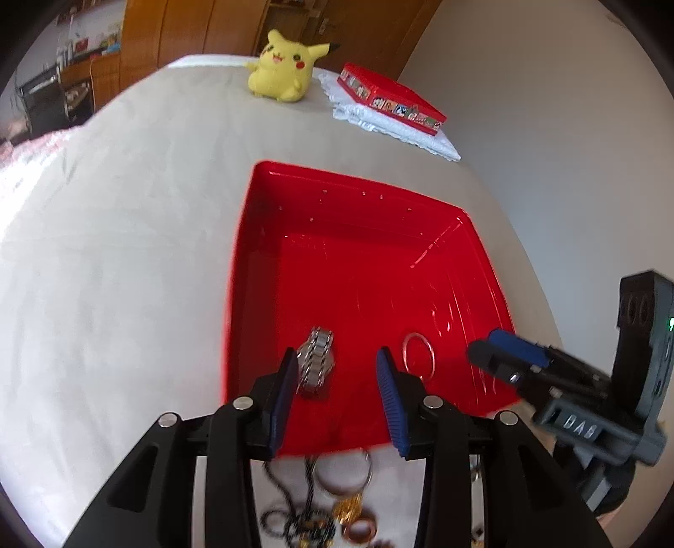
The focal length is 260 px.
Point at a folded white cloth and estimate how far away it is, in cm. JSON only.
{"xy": [400, 129], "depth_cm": 48.7}
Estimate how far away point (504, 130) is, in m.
0.95
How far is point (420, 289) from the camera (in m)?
0.28
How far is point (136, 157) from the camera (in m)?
0.24
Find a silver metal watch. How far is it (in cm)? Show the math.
Location: (316, 361)
Endpoints: (315, 327), (315, 394)
Size in pixels = 394 - 327 = 67 px
Physical size ~ 5.2 cm
Depth = focal length * physical size / size in pixels = 260 * 5.2 / 67 = 20.2 cm
